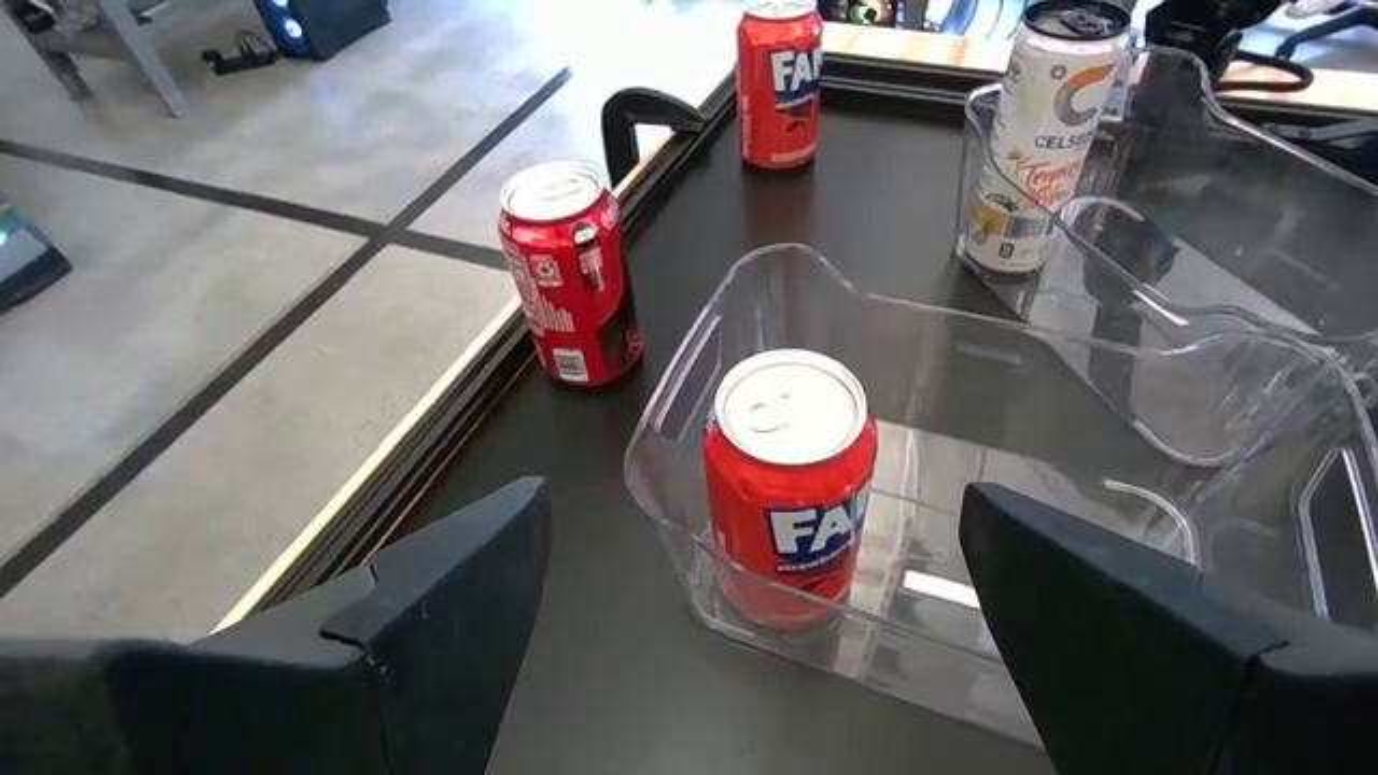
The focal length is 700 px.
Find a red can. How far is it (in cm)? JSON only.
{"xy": [563, 218], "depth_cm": 35.2}
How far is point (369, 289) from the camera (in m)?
1.795
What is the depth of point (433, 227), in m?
1.958
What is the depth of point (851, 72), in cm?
68.3
